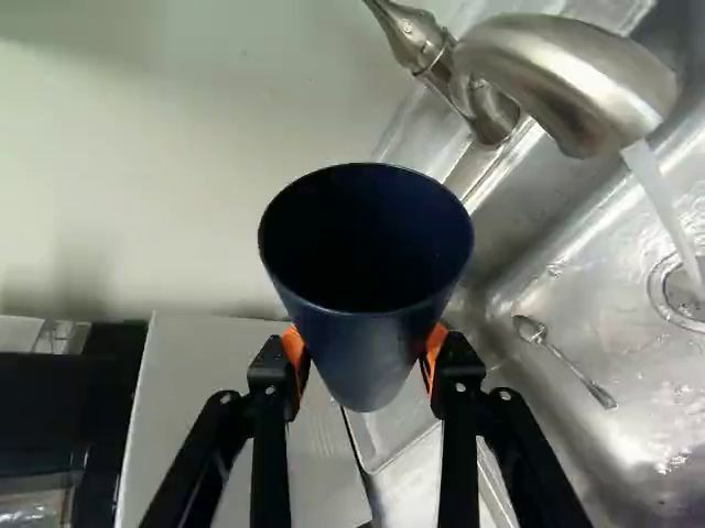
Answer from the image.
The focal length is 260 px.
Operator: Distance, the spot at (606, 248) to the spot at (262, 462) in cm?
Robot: Around 52.7 centimeters, point to point.
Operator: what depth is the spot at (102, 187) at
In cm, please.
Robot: Its depth is about 33.4 centimeters.
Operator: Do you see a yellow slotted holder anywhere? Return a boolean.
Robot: False
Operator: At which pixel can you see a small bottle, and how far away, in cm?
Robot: There isn't a small bottle in this view.
